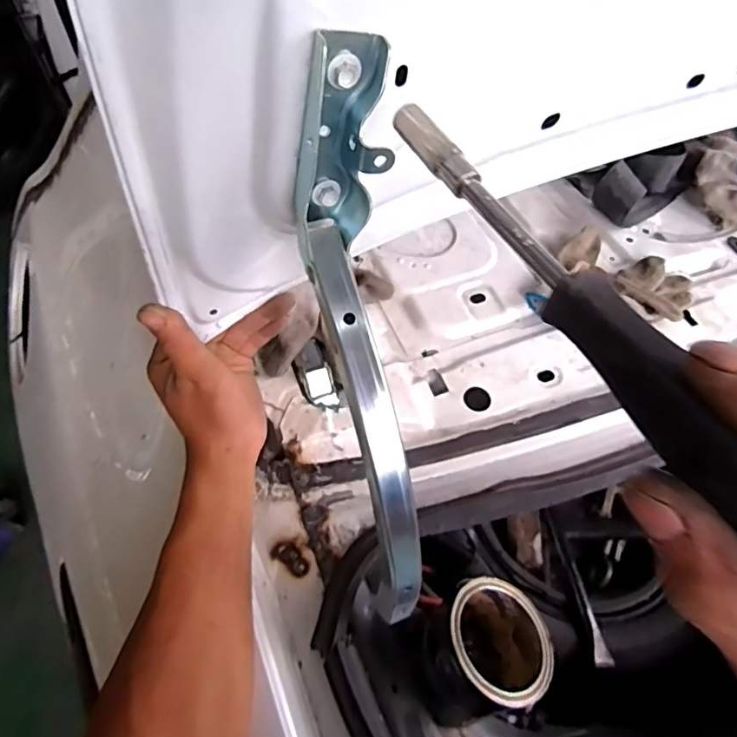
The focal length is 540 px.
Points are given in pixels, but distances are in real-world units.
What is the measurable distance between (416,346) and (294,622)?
0.253m

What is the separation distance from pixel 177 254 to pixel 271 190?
7.8 centimetres

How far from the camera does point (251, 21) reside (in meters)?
0.217

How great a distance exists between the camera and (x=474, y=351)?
52.3 cm

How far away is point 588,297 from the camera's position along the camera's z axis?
0.526ft

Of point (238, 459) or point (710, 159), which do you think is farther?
point (710, 159)

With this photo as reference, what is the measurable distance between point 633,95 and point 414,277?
0.253 metres

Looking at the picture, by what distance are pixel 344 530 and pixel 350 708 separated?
4.69 inches

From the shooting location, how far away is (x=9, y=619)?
146.4cm

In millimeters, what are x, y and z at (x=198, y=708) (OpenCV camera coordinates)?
(-106, 207, 366)

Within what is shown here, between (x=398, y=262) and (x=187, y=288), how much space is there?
0.271 meters

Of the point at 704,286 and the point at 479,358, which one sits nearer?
the point at 479,358

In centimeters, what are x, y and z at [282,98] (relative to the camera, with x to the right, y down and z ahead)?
(-4.2, -13.1, 24.7)

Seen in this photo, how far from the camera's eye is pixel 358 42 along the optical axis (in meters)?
0.235

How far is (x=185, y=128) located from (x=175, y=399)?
18.8 centimetres

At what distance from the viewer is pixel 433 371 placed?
1.688 ft

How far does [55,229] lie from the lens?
2.072ft

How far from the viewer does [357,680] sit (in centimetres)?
43.5

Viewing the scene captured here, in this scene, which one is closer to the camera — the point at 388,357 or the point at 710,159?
the point at 388,357

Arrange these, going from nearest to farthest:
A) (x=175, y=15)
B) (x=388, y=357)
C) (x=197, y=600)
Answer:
(x=175, y=15) → (x=197, y=600) → (x=388, y=357)

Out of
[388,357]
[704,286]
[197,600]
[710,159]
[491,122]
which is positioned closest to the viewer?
[491,122]

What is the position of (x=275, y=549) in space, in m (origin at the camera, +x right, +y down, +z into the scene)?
(-0.076, 0.144, 0.464)

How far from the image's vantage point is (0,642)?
1451mm
